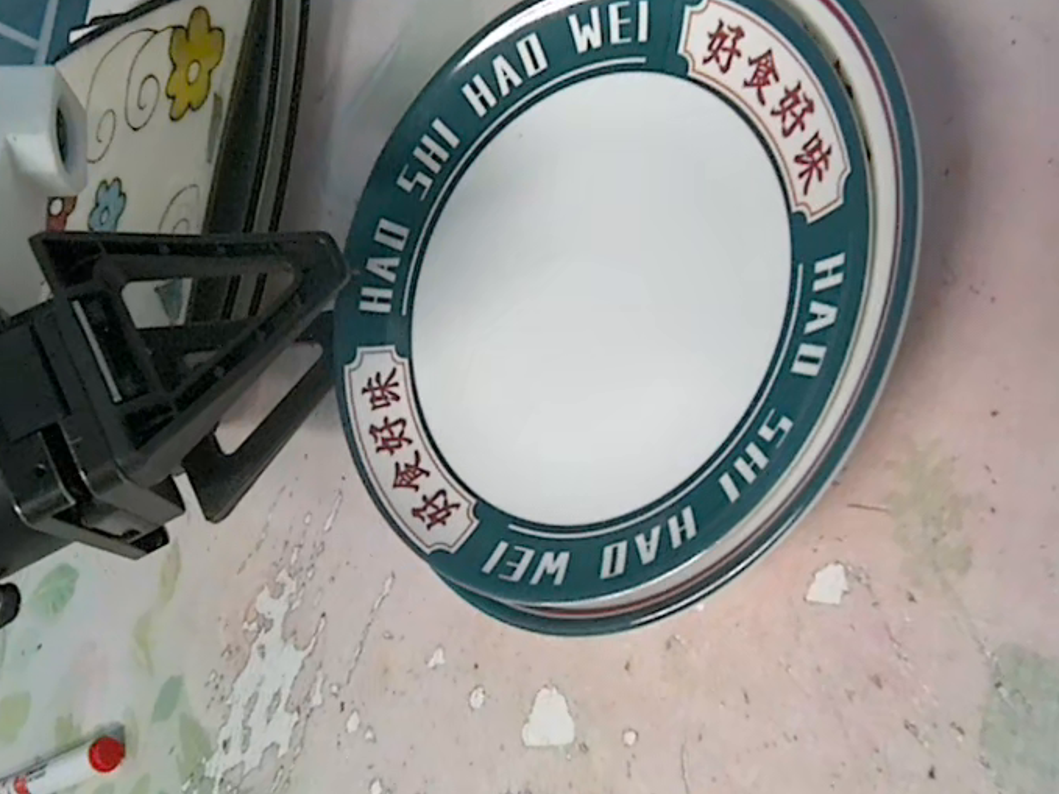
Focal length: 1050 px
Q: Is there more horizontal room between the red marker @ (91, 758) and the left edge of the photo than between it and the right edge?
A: no
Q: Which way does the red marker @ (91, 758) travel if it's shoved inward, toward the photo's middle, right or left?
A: right
